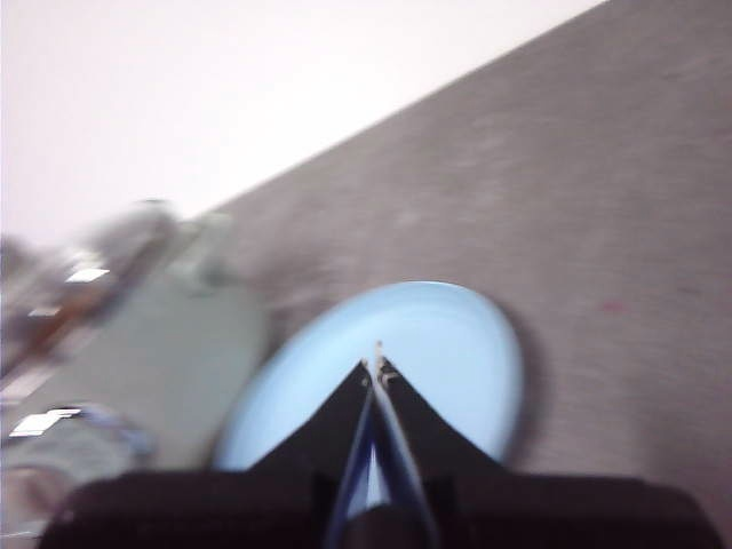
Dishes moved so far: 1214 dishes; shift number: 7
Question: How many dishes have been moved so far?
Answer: So far, 1214 dishes have been moved.

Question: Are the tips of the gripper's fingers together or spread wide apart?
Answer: Together

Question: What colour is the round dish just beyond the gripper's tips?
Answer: The dish is light blue.

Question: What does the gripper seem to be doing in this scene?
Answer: Reaching towards a plate

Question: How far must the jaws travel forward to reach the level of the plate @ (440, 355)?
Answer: 6 inches ahead.

